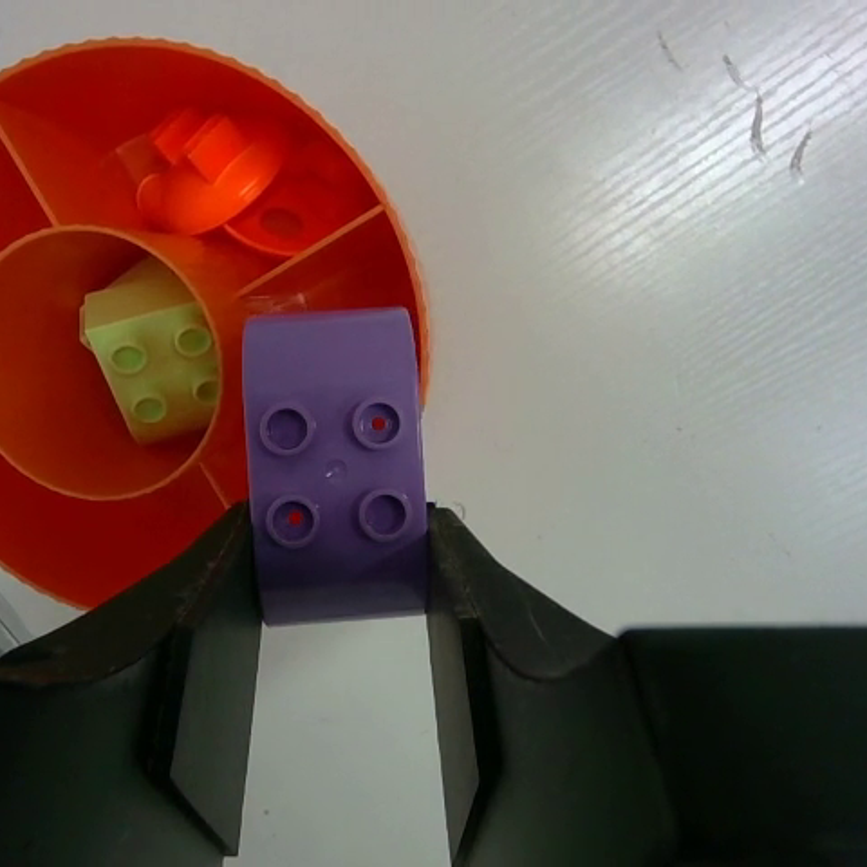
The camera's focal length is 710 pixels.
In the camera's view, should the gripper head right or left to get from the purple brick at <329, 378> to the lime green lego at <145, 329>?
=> Left
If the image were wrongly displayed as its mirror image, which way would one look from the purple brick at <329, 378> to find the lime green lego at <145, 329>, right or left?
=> Right
